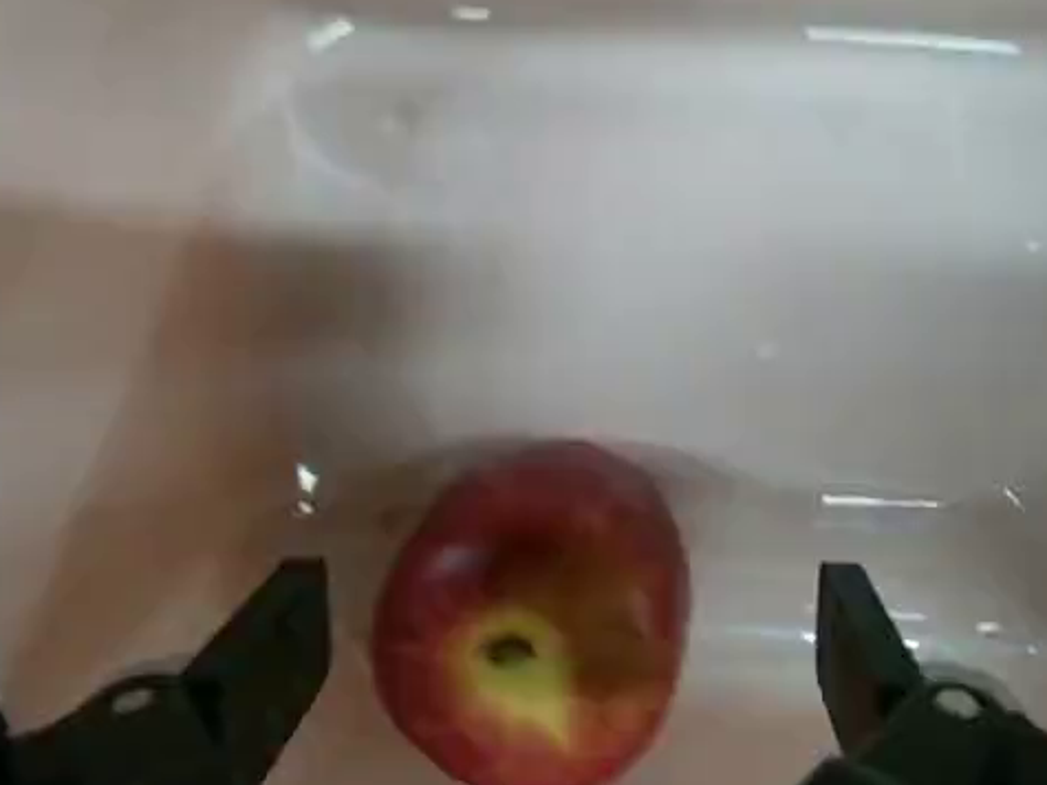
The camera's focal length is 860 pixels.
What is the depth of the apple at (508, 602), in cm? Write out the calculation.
Actual span ≈ 6.9 cm
Endpoints: (401, 549), (675, 686)
Apparent span = √((675 - 401)² + (686 - 549)²) = 306 px
Distance = focal length · actual span / apparent span = 860 · 6.9 / 306 = 19.4 cm
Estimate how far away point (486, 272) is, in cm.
23.5
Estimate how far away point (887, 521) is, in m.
0.244
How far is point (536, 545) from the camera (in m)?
0.185
